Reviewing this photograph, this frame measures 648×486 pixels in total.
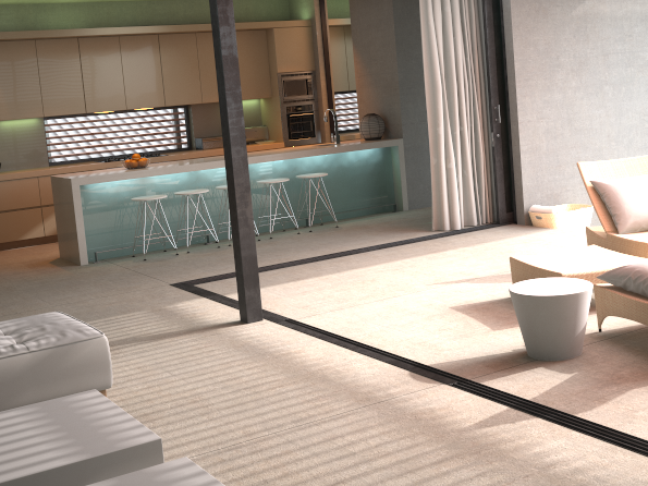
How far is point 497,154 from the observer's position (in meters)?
10.1

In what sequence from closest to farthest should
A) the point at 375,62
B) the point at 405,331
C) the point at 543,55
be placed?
the point at 405,331 < the point at 543,55 < the point at 375,62

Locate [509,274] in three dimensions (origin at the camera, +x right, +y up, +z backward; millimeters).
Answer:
(1506, -251, -7797)

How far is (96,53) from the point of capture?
12.2 meters

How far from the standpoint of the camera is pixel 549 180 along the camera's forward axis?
10.3 m

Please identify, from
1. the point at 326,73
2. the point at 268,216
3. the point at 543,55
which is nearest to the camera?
the point at 543,55

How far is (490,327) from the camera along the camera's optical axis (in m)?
6.22

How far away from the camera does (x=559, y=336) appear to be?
210 inches

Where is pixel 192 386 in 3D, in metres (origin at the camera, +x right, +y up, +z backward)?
(-0.74, -0.80, -5.51)

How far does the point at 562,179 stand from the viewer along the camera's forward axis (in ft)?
34.0

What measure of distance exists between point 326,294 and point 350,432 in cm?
314

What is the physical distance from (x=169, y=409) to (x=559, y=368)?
210 cm

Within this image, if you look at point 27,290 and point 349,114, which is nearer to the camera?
point 27,290

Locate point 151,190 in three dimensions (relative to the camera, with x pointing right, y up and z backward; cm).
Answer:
(-186, 58, -1050)

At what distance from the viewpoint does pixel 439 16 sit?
984cm

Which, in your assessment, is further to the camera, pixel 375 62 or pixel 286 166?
pixel 375 62

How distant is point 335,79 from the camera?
13920 millimetres

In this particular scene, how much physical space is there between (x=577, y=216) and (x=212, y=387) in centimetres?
565

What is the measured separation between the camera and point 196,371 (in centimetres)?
580

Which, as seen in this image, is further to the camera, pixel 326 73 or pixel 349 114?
pixel 349 114

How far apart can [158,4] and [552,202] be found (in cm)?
603

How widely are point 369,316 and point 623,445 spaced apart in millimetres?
2910

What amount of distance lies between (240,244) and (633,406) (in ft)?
10.2
